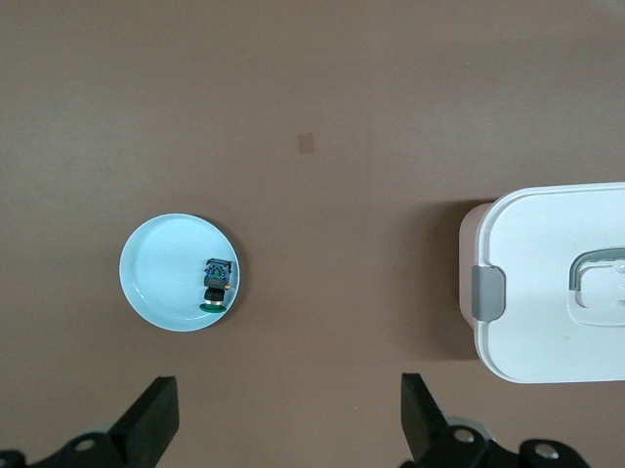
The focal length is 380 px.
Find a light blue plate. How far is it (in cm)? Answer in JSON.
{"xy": [166, 253], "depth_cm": 58.9}
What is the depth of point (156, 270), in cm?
59.2
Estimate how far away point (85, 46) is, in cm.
55.1
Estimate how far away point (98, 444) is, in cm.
10.3
